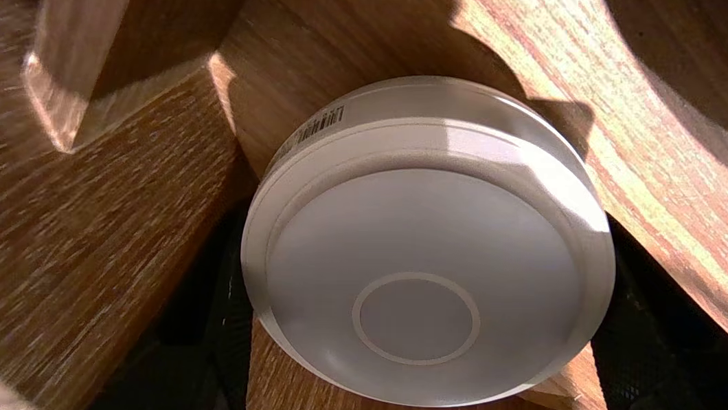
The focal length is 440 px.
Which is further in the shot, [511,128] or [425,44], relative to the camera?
[425,44]

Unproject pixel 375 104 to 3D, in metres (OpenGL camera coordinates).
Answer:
(0.002, 0.018, -0.078)

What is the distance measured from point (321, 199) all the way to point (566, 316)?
50 mm

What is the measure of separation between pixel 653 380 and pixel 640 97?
8.2cm

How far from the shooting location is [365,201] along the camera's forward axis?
75mm

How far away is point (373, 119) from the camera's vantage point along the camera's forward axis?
0.074 metres

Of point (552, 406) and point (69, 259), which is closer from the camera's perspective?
point (69, 259)

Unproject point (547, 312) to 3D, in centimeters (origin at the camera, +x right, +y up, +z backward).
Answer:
(3.3, -2.0, -8.1)

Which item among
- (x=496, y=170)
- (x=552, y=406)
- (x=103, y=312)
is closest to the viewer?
(x=496, y=170)

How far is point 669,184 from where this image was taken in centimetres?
13.3

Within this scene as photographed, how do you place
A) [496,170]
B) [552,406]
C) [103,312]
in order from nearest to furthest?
[496,170] < [103,312] < [552,406]

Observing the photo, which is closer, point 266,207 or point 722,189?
point 266,207

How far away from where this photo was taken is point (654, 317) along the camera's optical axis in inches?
2.90

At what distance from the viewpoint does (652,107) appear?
12.2 centimetres

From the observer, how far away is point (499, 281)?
79 millimetres

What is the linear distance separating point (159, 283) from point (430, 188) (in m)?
0.083

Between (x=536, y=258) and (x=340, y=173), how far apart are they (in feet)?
0.121

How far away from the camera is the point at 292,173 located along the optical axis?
78mm

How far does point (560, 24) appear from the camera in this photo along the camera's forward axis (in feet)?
0.378

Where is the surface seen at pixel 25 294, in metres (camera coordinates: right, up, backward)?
(-0.067, -0.018, -0.085)

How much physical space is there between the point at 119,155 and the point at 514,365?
10.3 cm

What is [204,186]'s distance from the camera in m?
0.138

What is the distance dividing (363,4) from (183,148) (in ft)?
0.216
